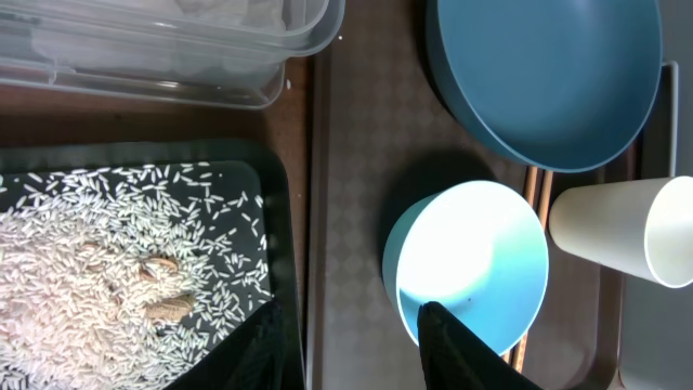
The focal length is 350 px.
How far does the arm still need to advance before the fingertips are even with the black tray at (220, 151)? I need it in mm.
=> 128 mm.
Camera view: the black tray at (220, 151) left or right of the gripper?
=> Left.
